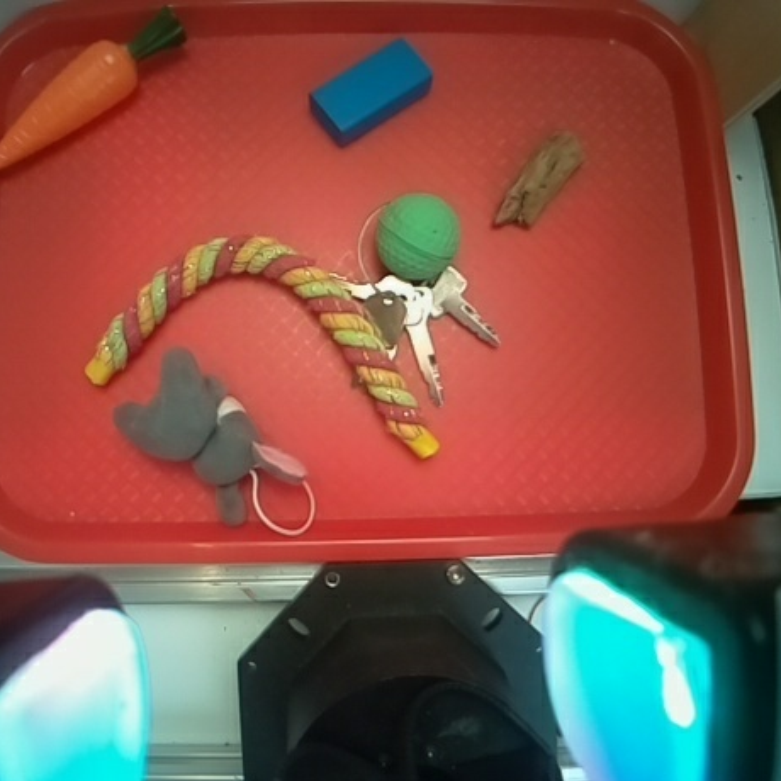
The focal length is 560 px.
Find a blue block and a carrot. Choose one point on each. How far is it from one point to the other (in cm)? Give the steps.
Blue block: pixel (370, 89), depth ~ 28.1 cm
Carrot: pixel (75, 101), depth ~ 27.6 cm
Gap in the image plane ~ 15.2 cm
Depth gap = 28.1 - 27.6 = 0.5 cm
Straight-line distance = sqrt(gap in the image plane**2 + depth gap**2) = sqrt(15.2**2 + 0.5**2) = 15.2 cm
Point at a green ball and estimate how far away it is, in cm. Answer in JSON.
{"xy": [421, 235], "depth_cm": 26.0}
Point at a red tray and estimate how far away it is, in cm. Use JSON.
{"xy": [617, 460], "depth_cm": 28.4}
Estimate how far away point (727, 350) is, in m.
0.28
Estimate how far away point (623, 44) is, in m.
0.30
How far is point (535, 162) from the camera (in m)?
0.28
